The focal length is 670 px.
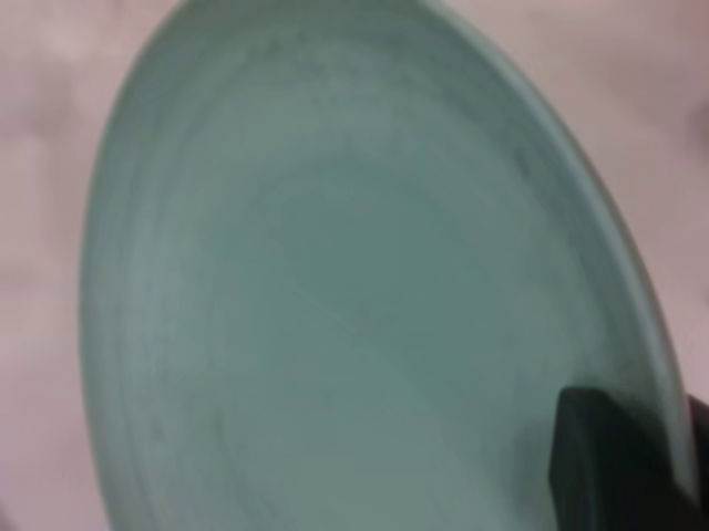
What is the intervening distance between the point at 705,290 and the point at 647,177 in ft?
0.169

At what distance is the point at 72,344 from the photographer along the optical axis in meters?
0.325

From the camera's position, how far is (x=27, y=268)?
345mm

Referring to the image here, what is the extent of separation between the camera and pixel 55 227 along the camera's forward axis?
0.348m

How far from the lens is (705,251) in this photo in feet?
0.884

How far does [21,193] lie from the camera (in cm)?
36.1

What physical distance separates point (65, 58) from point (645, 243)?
0.315 meters

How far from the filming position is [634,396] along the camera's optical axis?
123 mm

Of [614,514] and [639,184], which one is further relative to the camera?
[639,184]

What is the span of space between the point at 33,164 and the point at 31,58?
0.224ft

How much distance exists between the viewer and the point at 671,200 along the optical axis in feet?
0.910

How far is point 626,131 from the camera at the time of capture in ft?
0.949

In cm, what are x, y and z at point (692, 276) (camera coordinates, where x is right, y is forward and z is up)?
(13.6, 26.8, -0.2)

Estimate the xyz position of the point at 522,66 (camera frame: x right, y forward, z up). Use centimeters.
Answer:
(7.9, 30.8, 9.3)

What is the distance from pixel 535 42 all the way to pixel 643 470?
10.12 inches

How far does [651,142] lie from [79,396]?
27.8 centimetres

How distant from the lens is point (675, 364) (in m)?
0.260

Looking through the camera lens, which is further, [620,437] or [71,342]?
[71,342]

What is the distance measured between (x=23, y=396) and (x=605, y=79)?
0.304m

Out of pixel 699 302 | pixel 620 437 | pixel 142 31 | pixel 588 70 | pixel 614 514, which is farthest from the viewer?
pixel 142 31

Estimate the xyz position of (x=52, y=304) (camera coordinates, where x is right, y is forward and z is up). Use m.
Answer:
(-0.146, 0.335, -0.017)

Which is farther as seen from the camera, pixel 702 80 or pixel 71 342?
pixel 71 342

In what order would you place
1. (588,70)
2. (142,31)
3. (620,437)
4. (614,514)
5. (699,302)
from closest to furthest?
1. (614,514)
2. (620,437)
3. (699,302)
4. (588,70)
5. (142,31)
